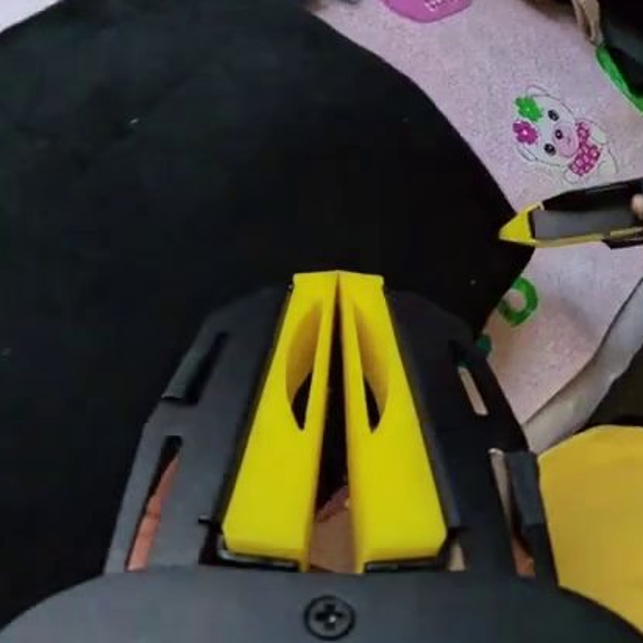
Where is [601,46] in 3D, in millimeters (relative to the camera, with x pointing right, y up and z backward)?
(427, 406, -495)

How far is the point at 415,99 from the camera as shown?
1.022 ft

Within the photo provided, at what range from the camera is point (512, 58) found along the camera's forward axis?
452 mm

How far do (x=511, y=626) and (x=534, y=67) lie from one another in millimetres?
597

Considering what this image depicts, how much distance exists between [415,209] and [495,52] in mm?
324

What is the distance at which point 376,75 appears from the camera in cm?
30.9

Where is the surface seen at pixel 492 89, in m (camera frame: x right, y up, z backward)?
(0.200, 0.265, -0.439)

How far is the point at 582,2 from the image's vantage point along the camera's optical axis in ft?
1.379

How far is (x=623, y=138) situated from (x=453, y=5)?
0.290m

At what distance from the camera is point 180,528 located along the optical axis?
6.5 cm

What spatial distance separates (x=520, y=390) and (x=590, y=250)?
0.190 metres

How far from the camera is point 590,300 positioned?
43.4 cm

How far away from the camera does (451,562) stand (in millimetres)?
64

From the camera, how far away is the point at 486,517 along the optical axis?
6.7cm

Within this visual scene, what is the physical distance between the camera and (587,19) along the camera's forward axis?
44.6 centimetres

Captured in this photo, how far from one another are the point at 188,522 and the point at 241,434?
0.064 feet

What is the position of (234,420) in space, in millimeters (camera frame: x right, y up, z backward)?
(-17, -19, -82)

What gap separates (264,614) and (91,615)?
0.024 m
